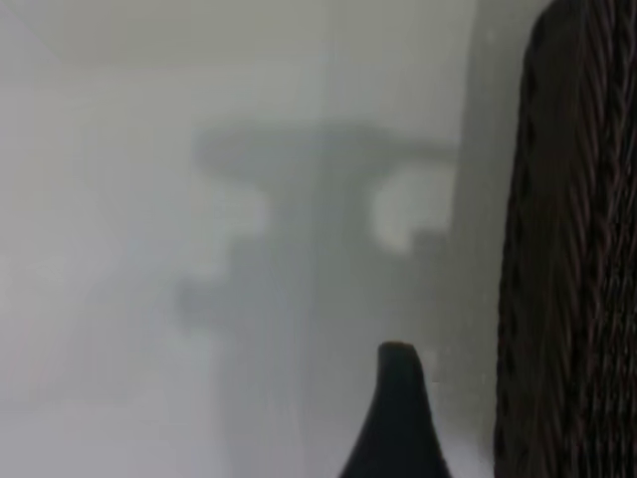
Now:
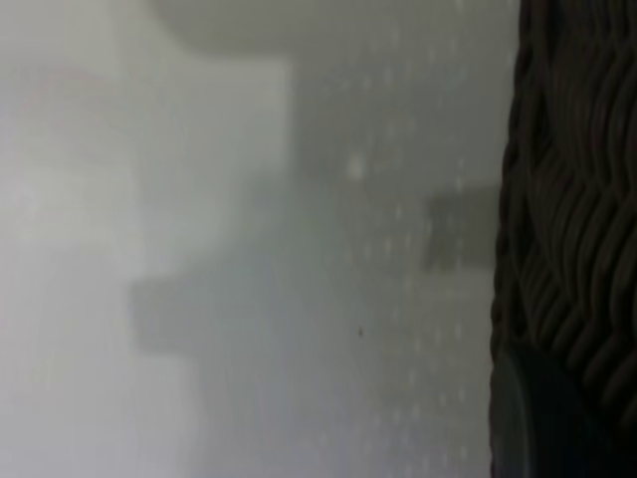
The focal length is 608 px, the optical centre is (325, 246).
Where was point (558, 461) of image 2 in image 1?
on the gripper
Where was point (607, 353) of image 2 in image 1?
on the gripper
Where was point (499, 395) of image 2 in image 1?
on the gripper
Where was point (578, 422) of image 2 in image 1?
on the gripper
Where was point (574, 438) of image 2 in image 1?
on the gripper
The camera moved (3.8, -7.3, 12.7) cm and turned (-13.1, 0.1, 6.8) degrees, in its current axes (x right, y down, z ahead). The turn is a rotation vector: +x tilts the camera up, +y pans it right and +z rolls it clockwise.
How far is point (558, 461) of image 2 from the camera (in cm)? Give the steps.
Same point in image 1: it moves with the camera, so can't triangulate
Depth ≈ 8.3 cm
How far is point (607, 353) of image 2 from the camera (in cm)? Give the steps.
Same point in image 1: it moves with the camera, so can't triangulate
Depth ≈ 11.9 cm
